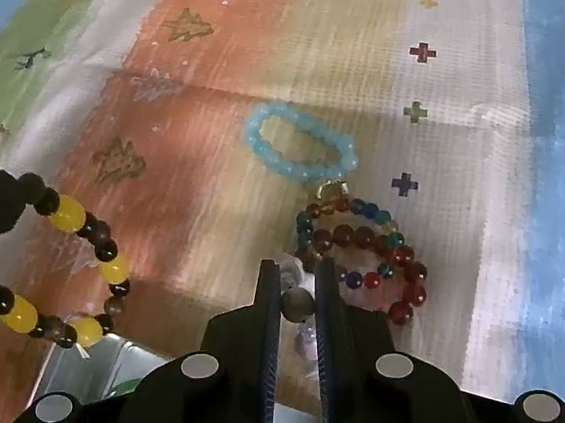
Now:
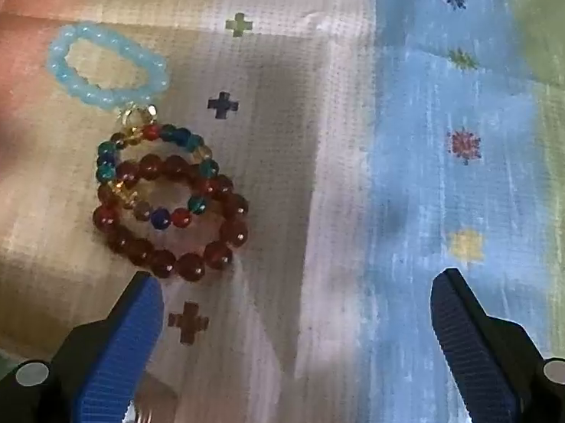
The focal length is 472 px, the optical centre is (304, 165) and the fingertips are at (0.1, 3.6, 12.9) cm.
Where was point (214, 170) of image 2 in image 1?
[401, 242]
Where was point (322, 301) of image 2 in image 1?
[483, 355]
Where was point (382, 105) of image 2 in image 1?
[537, 190]
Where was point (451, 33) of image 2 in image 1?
out of view
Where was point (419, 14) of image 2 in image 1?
out of view
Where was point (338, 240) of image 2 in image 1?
[498, 304]
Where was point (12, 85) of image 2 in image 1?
[208, 153]
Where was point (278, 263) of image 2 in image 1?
[449, 322]
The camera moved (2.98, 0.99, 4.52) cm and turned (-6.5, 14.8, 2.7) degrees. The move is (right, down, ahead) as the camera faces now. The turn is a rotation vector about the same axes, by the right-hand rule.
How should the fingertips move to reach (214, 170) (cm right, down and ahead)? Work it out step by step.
Match in image 1: (401, 242)
Lens distortion: small
Without the rotation = (401, 242) rotated by (6.5, -14.8, -2.7) degrees = (279, 185)
Disparity in x = 279 − 214 = 65 px
Pixels from centre = 279 − 304 = -25 px
Depth = (focal length × move right − pixels from centre × move ahead) / disparity = (472 × 2.98 − (-25) × 4.52) / 65 = (1406.56 − (-113)) / 65 = 1519.56 / 65 = 23.4 cm
Right of the camera = (x − centre x) × depth / focal length = (214 − 304) × 23.4 / 472 = -4.5 cm
Down from the camera = (y − centre y) × depth / focal length = (170 − 165) × 23.4 / 472 = 0.2 cm
Offset = (right, down, depth) − fingertips = (-4.5, 0.2, 23.4) − (0.1, 3.6, 12.9) = (-4.6, -3.4, 10.5) cm
Between the fingers? no
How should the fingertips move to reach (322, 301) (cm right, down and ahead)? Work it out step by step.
Match in image 1: (483, 355)
Lens distortion: too large to triangulate
Depth by eye ≈ 20.9 cm
Right of the camera ≈ 0.8 cm
Down from the camera ≈ 6.2 cm
Offset = (right, down, depth) − fingertips = (0.8, 6.2, 20.9) − (0.1, 3.6, 12.9) = (0.7, 2.6, 8.0) cm
Between the fingers? no
